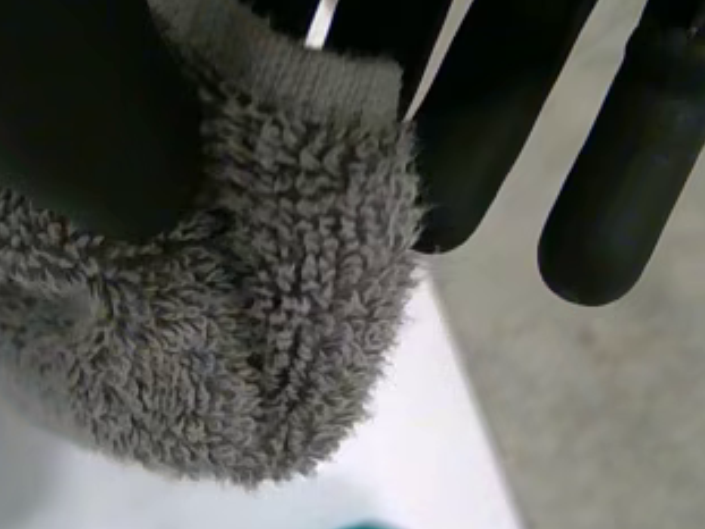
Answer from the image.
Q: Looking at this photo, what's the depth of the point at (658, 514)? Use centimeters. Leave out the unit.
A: 68.6
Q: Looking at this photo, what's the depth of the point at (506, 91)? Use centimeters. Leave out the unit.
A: 13.7
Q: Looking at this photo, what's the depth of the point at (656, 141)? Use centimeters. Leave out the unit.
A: 12.5
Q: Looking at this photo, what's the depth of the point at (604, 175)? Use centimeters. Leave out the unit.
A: 12.7
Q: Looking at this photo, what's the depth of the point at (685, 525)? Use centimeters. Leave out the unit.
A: 67.6
